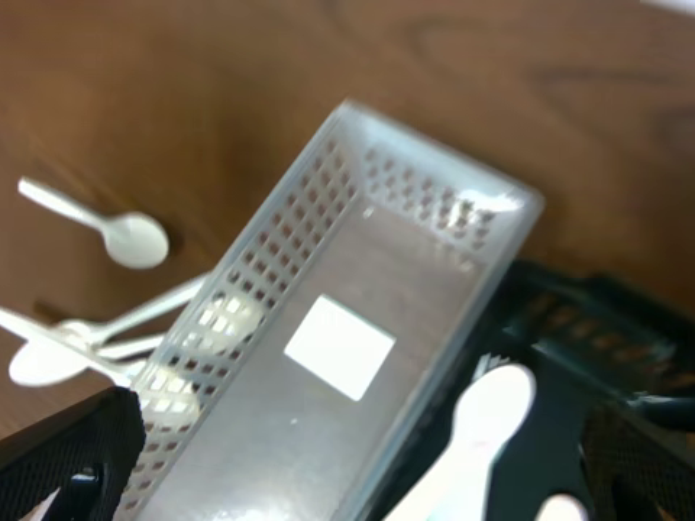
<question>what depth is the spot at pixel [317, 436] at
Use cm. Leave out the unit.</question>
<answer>30</answer>
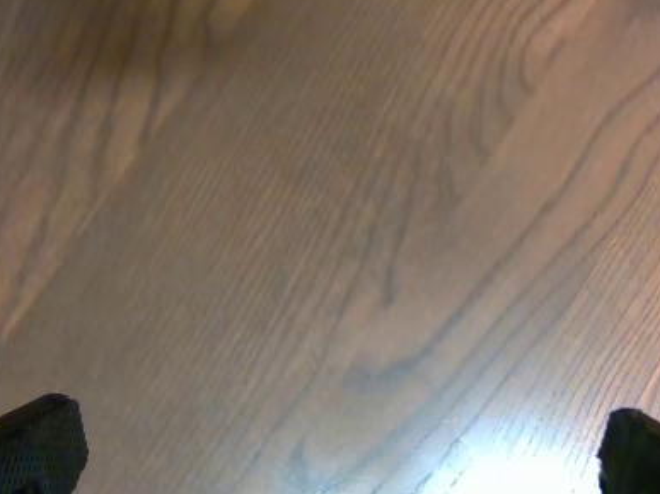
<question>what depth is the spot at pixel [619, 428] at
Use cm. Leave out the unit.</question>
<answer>9</answer>
